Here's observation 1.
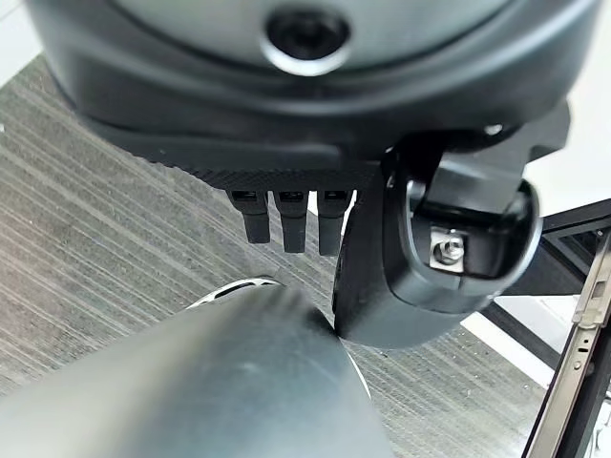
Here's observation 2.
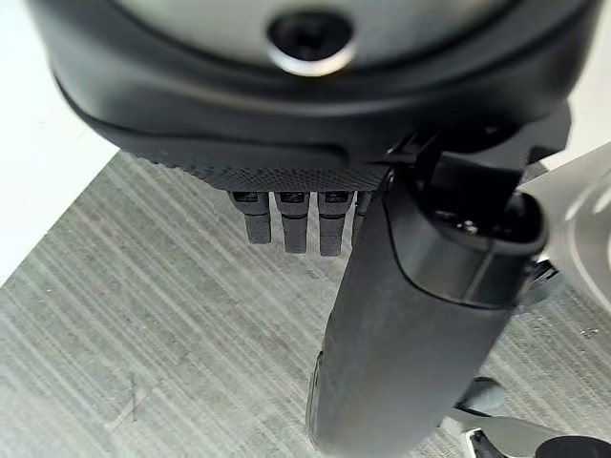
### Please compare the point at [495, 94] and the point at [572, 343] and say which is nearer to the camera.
the point at [495, 94]

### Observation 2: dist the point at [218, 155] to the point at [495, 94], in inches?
about 2.4 inches

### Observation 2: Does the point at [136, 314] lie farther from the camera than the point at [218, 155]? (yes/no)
yes

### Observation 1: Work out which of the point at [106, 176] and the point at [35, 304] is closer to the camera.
the point at [35, 304]

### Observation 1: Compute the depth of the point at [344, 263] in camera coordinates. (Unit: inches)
about 3.3 inches

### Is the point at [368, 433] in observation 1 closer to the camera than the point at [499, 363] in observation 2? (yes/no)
yes

